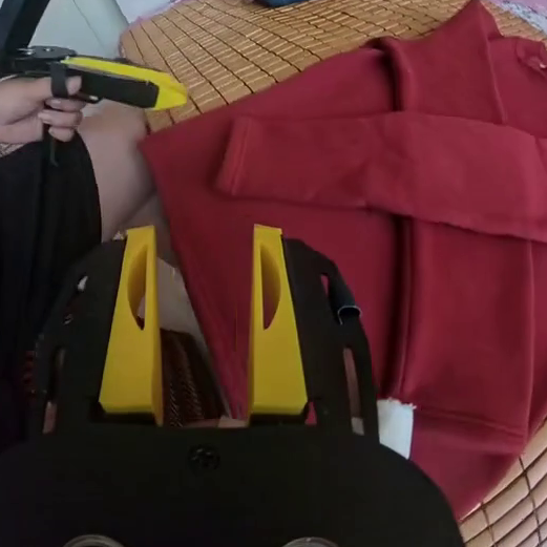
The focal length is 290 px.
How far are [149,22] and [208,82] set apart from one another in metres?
0.573

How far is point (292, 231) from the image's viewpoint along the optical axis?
10.02 inches

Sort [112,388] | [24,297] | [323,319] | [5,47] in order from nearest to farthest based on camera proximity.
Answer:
[112,388], [323,319], [5,47], [24,297]

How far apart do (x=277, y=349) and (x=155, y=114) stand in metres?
0.418

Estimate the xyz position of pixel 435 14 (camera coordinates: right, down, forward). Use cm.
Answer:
(34.0, -45.2, 38.3)

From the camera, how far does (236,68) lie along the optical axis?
0.381 metres

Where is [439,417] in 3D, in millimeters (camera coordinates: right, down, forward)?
(120, 102, 186)

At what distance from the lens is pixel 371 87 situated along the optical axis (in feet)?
0.977

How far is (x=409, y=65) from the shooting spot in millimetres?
295

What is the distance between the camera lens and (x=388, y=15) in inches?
15.47

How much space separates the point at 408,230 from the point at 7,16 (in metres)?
0.383

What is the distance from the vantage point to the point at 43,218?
24.7 centimetres

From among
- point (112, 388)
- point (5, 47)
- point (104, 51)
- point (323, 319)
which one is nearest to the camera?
point (112, 388)

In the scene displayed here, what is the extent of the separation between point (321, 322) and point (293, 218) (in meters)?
0.185

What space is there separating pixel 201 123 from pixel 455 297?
0.311 metres

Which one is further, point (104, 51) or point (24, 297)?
point (104, 51)

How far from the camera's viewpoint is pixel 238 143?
0.280 metres

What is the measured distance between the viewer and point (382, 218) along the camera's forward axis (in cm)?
24.8

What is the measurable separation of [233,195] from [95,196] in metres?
0.171

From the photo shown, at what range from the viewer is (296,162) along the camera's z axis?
269 mm

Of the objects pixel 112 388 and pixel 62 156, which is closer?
pixel 112 388

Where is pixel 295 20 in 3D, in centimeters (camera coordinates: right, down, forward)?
(6.8, -46.2, 42.9)
